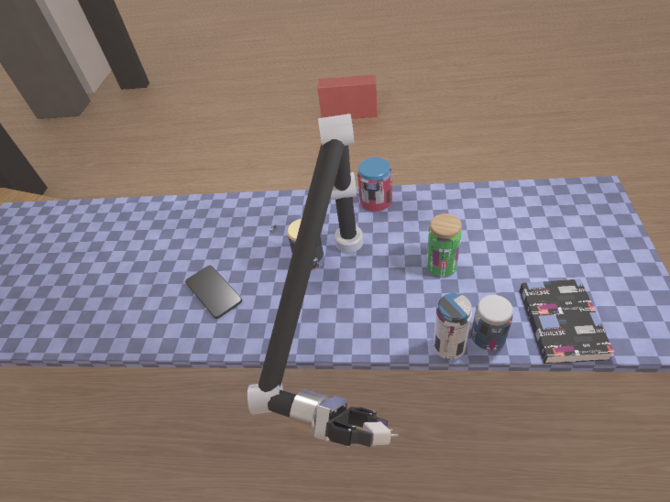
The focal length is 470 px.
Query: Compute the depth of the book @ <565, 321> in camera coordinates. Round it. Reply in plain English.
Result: The range from the camera to the book @ <565, 321> is 92 centimetres.
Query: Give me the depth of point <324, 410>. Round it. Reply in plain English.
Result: The camera is separated from point <324, 410> by 76 centimetres.
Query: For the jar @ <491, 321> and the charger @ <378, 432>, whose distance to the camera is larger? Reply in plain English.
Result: Between the charger @ <378, 432> and the jar @ <491, 321>, the one that lies farther from the camera is the jar.
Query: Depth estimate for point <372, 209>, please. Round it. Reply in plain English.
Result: The distance between the lens and point <372, 209> is 122 centimetres.
